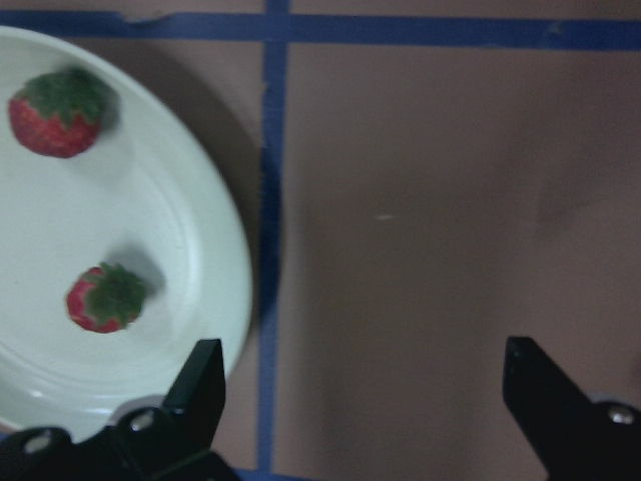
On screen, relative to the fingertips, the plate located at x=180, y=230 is higher.
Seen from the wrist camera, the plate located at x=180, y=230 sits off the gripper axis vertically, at 3.2 centimetres up.
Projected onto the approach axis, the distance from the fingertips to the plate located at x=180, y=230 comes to 5.0 centimetres.
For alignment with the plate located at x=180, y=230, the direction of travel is left.
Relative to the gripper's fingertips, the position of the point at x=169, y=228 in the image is higher.
